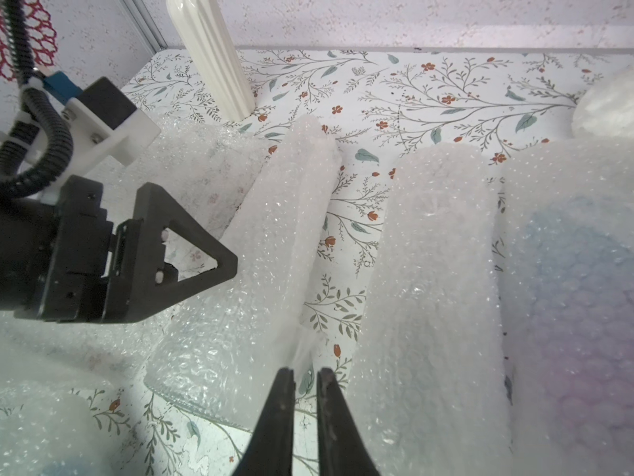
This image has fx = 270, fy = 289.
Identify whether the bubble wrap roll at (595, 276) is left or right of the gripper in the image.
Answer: right
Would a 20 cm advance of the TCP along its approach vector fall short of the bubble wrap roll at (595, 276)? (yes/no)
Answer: No.
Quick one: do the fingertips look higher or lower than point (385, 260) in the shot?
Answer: Lower.
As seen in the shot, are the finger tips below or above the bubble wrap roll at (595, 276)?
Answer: Below.
